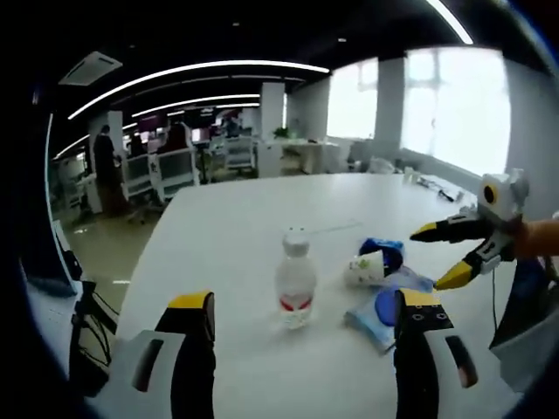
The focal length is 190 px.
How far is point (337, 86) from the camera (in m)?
3.513
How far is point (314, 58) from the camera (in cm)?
322.3
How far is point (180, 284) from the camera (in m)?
0.334
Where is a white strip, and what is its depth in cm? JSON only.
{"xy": [233, 61], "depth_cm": 270.8}
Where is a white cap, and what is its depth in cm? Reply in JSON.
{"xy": [295, 240], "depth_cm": 21.0}
